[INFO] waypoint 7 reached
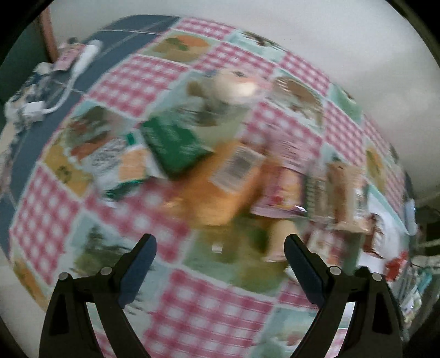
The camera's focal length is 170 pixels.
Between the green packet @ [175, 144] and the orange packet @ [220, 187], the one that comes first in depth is the orange packet.
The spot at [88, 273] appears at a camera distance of 12.4 centimetres.
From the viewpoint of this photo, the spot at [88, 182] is 15.0 centimetres away.
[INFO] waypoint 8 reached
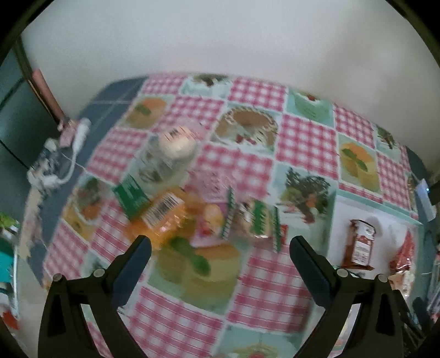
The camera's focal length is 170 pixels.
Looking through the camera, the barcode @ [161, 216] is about 18.8 centimetres away.
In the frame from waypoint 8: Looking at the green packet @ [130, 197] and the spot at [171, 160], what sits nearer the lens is the green packet @ [130, 197].
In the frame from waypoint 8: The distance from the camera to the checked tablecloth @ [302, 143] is 27.5 centimetres.
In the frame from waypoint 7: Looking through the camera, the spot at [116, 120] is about 17.5 centimetres away.
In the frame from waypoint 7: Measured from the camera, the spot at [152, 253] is 9.7 centimetres away.
